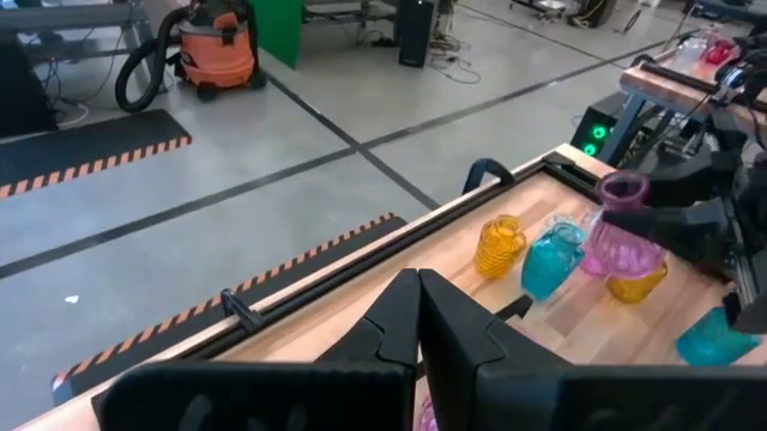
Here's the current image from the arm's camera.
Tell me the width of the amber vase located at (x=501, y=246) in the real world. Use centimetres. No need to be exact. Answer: 6 cm.
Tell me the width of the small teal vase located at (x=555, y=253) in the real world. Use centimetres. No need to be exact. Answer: 7 cm.
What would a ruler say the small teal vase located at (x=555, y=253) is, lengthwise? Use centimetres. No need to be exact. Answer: 13 cm.
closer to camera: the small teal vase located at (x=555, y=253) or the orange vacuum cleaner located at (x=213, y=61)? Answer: The small teal vase.
